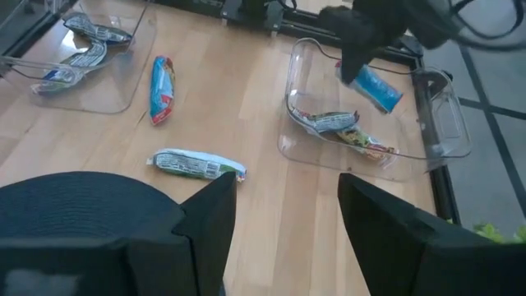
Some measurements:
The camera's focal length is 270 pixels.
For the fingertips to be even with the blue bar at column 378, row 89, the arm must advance 28.4 centimetres.
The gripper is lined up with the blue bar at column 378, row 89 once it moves 15.3 centimetres right and 0.1 centimetres up.
